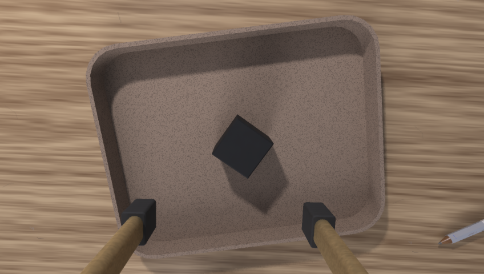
To get my fingers lined up with the cube, which way and how far do I move sideways?
To line the gripper up with the cube, it needs to move 0.009 m right.
sideways and vertical correction to aim the gripper at the tray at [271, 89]?
To aim the arm at the tray, jog it 0.037 m right and 0.064 m up.
In the gripper's frame of reference, is the cube up or down from the jaws' axis, and how much?
According to the wrist camera, the cube sits relative to the claw's center line at 0.017 m up.
How big is the gap between the gripper tips and pixel [361, 142]?
From the end effector fingertips to pixel [361, 142] it is 0.175 m.
